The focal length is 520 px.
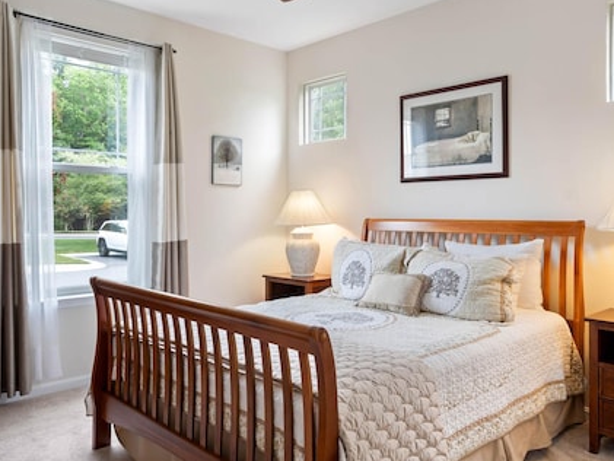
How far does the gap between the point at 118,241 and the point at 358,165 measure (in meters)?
2.09

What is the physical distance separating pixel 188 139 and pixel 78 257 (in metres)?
1.32

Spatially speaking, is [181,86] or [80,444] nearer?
[80,444]

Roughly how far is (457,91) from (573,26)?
81 cm

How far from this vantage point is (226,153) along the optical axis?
461 centimetres

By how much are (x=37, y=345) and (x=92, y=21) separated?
2.37 metres

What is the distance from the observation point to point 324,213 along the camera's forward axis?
4.58 metres

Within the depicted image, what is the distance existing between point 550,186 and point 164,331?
2571 mm

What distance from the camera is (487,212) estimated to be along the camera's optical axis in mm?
3675

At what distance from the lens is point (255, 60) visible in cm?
486

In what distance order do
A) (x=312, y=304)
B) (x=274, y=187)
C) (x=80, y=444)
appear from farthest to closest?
(x=274, y=187) > (x=312, y=304) > (x=80, y=444)

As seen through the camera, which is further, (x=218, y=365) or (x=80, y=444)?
(x=80, y=444)

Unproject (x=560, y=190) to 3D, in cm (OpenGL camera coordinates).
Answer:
(160, 25, -333)

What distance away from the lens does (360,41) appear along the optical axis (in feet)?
14.7

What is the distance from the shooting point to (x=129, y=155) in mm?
3997

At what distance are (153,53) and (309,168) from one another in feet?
5.60

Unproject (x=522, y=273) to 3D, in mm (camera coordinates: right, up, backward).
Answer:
(1260, -253, -3073)

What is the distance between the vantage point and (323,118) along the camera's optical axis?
16.1 ft

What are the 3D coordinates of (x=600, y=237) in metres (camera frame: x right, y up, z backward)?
(1.75, -0.04, -3.15)

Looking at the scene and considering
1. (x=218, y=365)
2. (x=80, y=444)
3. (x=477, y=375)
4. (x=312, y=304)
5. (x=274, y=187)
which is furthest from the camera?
(x=274, y=187)

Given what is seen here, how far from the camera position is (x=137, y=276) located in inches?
159

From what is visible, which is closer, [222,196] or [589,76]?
[589,76]

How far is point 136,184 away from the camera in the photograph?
4.00 meters
